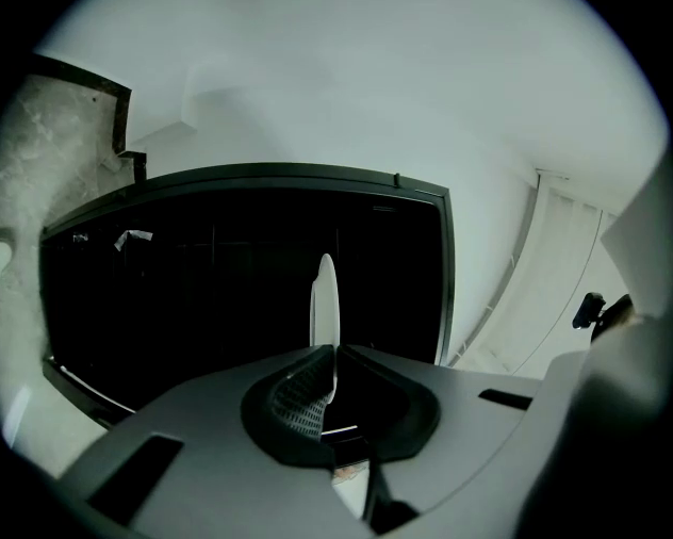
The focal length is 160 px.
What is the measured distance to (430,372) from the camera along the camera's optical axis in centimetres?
6.0

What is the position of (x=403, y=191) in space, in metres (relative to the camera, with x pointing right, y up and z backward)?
(0.095, 0.112, -0.207)

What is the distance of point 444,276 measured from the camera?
8.62 inches

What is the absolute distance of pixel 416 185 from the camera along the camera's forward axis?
211 millimetres

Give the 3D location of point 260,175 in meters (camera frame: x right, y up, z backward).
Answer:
(-0.094, 0.117, -0.171)

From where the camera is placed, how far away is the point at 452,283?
22.3 centimetres

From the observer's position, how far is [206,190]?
0.164m

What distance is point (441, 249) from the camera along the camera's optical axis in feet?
0.724

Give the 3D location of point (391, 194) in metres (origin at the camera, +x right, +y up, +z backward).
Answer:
(0.076, 0.104, -0.204)

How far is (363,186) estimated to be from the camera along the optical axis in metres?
0.196

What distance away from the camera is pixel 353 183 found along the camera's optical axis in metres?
0.193

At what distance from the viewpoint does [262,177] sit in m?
0.173
